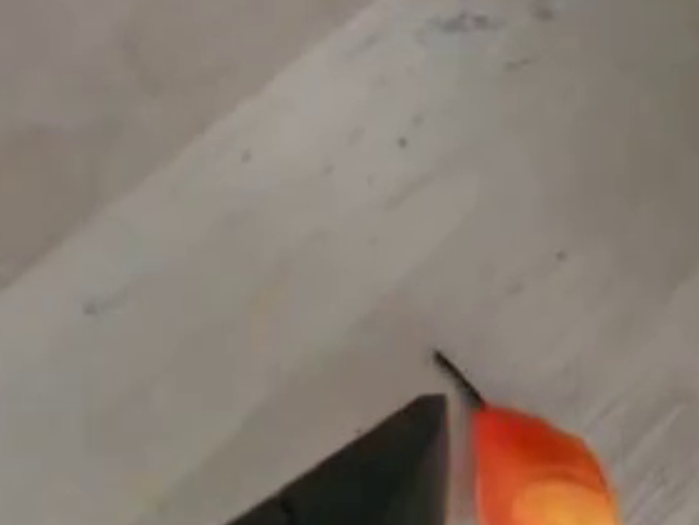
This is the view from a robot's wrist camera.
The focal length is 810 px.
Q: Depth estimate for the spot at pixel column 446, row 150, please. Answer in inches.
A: Approximately 7 inches.
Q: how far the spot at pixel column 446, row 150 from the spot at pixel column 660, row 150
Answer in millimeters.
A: My estimate is 56 millimeters.
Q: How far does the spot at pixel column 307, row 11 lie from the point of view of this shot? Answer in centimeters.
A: It's 17 centimeters away.
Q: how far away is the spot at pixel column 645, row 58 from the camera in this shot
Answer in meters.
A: Roughly 0.19 meters.
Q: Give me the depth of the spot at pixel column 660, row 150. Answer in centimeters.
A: I'd estimate 19 centimeters.
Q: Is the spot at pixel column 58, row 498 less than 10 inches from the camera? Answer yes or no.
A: Yes.
